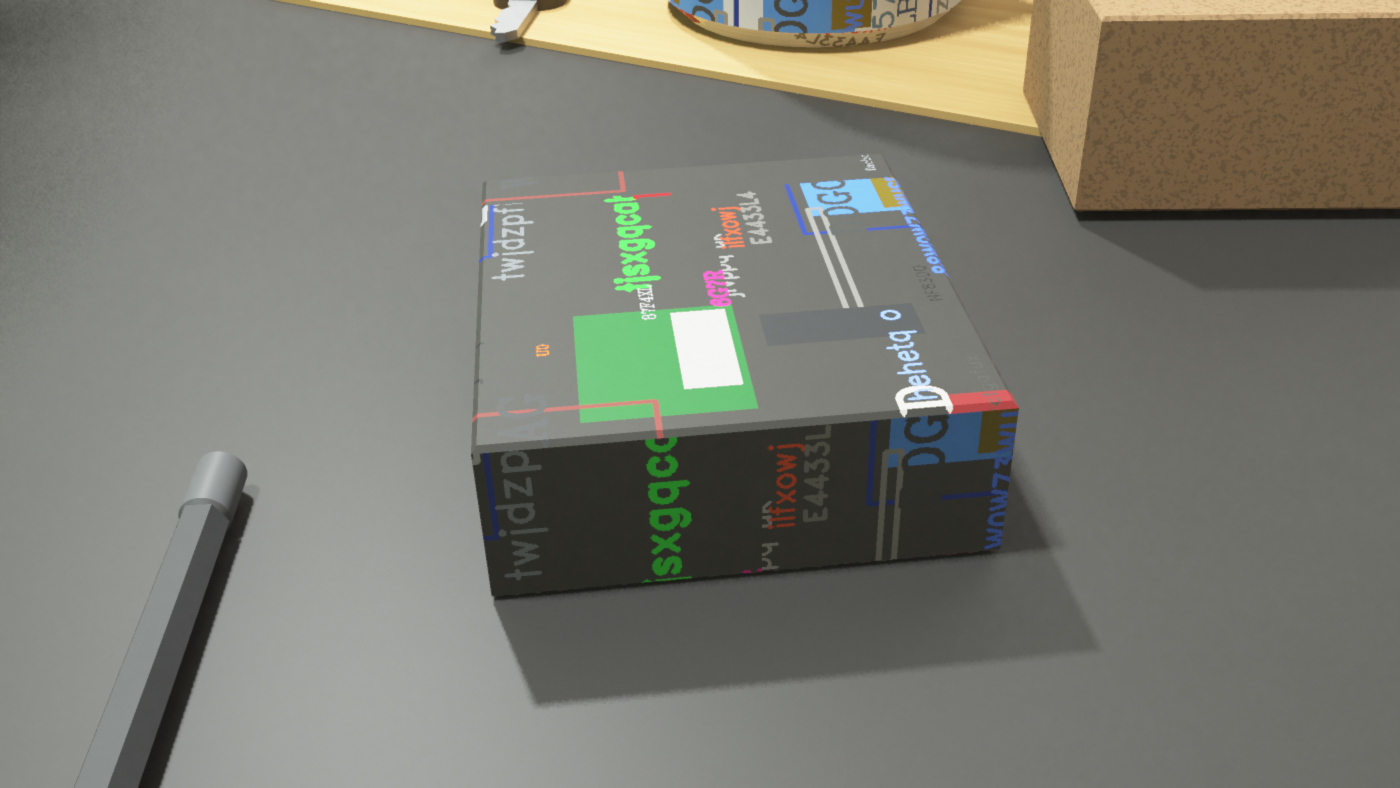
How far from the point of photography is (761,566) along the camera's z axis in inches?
7.79

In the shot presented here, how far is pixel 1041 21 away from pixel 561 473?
0.192 metres

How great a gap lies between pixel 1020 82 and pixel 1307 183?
8.6 cm

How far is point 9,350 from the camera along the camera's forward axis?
25.5 cm

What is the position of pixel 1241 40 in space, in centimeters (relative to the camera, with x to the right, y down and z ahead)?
(10.5, -6.8, 26.5)

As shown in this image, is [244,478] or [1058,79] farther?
[1058,79]

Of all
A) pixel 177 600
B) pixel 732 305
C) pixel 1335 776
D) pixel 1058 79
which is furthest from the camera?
pixel 1058 79

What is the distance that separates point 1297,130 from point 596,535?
17.4cm

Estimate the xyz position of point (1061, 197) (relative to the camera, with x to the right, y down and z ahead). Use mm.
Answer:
(78, -43, 298)

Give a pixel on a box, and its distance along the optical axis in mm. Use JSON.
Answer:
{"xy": [725, 378], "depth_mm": 193}

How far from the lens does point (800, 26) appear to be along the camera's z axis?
362mm

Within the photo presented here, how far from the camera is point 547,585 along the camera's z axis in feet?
0.641

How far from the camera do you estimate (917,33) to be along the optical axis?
378 mm

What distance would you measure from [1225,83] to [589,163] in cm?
13.8

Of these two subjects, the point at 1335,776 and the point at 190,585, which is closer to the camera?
the point at 1335,776

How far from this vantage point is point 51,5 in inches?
16.57

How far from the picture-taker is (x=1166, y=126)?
0.275 m

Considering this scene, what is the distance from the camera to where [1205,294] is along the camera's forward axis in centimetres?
26.2
